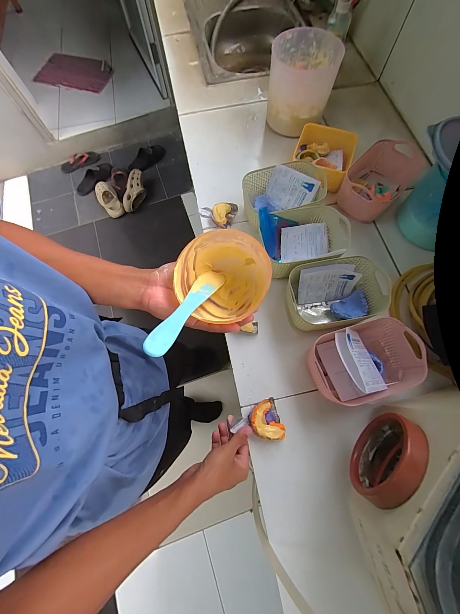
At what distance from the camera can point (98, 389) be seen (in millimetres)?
292

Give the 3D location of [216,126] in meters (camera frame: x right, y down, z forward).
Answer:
(-0.037, -0.506, 0.692)

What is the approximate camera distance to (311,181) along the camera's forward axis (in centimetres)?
53.4

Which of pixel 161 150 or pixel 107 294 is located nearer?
pixel 107 294

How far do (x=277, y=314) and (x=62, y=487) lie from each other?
0.411 meters

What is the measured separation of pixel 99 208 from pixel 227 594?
87.21 inches

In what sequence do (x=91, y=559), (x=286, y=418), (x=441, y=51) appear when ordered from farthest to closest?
(x=441, y=51)
(x=286, y=418)
(x=91, y=559)

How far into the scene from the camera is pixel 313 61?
0.627 m

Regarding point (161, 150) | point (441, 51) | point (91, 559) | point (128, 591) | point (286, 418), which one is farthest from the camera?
point (161, 150)

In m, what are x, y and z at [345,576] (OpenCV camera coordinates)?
(0.161, 0.378, 0.346)

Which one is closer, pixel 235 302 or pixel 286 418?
pixel 235 302

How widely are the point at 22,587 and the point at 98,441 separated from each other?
15.5 cm

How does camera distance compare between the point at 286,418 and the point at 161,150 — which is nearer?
the point at 286,418

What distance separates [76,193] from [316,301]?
1.880 metres

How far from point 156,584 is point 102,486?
150.5 cm

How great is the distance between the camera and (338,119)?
2.414ft

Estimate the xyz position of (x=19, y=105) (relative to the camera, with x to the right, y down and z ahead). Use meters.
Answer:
(-1.281, -1.229, 1.504)

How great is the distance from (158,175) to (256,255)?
5.686 ft

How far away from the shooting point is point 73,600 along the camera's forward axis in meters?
0.258

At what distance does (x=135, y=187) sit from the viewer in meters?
1.610

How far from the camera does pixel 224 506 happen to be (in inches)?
42.31

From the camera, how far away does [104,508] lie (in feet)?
1.158

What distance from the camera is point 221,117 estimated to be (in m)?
0.706
